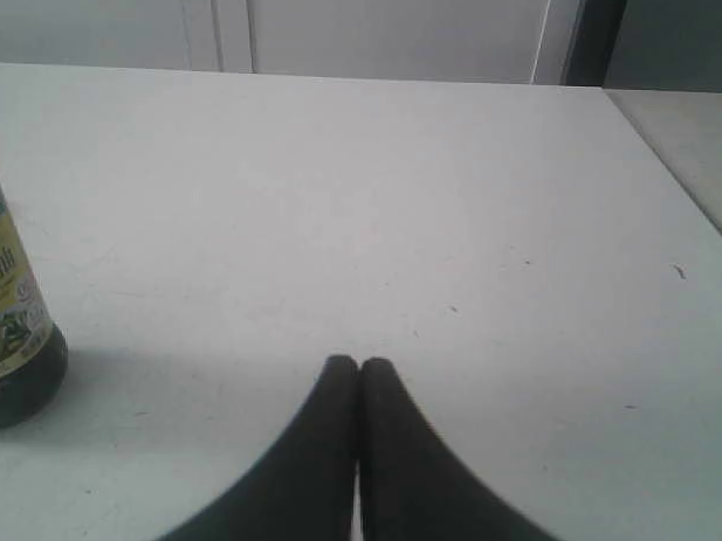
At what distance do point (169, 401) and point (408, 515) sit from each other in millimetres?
267

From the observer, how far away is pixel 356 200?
0.467 metres

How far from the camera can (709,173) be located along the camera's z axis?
1.696 feet

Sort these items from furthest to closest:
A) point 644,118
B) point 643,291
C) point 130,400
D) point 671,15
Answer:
1. point 671,15
2. point 644,118
3. point 643,291
4. point 130,400

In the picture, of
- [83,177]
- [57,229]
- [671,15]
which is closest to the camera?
[57,229]

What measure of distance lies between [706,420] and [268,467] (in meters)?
0.304

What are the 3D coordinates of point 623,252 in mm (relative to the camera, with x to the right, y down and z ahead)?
(188, -13, 418)

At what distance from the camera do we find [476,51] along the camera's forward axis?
1.046 m

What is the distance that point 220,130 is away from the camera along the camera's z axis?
56.4 cm

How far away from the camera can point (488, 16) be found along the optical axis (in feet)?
3.299

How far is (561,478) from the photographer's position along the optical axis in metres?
0.279

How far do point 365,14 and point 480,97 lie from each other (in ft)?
1.604

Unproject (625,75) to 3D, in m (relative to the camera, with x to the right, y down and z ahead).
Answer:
(0.443, -0.328, 0.965)

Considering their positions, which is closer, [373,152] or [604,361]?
[604,361]

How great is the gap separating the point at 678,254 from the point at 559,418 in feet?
0.623

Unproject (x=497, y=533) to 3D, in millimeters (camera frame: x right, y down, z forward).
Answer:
(15, 28, 63)

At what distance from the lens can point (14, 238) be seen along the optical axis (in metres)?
0.261

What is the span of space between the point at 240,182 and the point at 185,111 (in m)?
0.164

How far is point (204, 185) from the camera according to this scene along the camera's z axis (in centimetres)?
48.2

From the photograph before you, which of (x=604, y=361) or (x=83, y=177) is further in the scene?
(x=83, y=177)

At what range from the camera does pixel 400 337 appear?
0.348m

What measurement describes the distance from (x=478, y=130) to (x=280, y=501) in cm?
54.8
